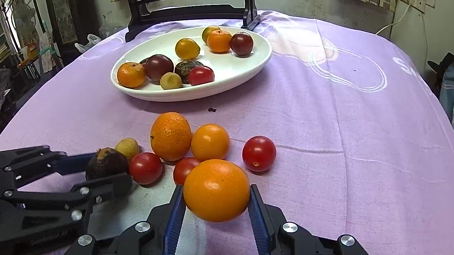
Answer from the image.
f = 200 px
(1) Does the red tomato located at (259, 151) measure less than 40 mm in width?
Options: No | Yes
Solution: Yes
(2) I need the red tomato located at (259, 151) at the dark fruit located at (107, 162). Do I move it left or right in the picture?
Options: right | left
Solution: left
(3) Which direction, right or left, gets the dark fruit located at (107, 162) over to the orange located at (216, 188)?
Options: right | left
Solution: right
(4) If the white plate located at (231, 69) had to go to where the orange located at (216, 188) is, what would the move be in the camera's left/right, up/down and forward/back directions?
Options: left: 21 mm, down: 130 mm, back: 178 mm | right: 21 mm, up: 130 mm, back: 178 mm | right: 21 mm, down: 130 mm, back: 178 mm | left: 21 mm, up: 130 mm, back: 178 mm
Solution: left: 21 mm, down: 130 mm, back: 178 mm
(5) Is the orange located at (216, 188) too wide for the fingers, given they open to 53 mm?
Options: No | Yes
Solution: No
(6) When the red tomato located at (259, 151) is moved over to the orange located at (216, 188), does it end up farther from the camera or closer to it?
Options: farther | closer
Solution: closer
